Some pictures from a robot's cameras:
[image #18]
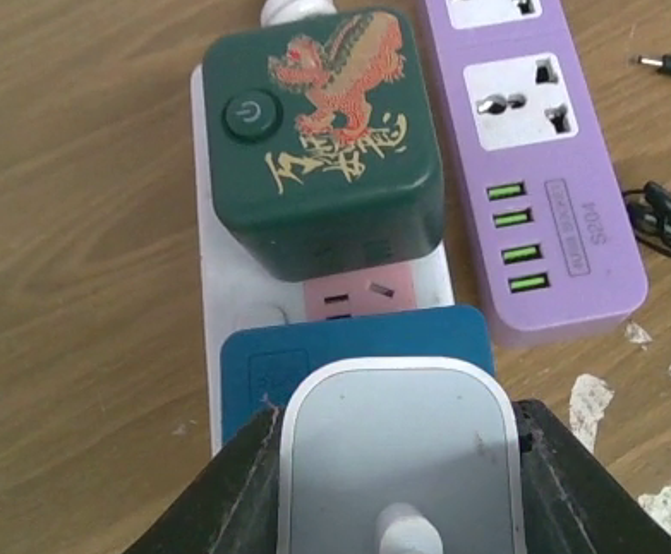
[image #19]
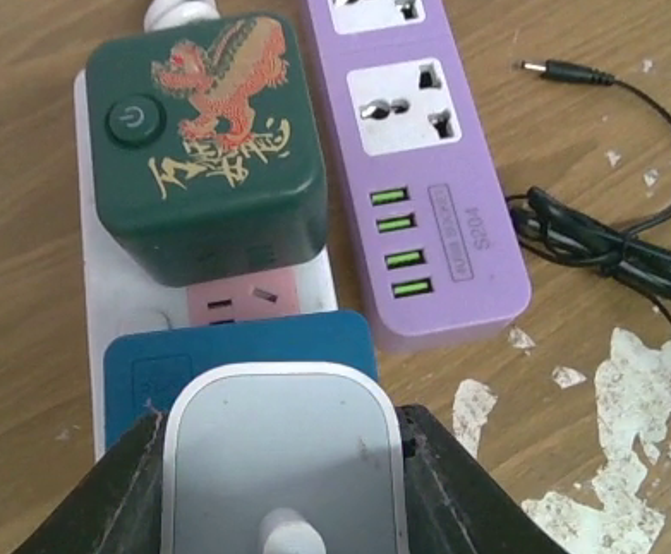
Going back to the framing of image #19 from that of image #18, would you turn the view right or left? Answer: right
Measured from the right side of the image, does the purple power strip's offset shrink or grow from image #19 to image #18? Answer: shrink
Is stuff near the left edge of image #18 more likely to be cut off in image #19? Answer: yes
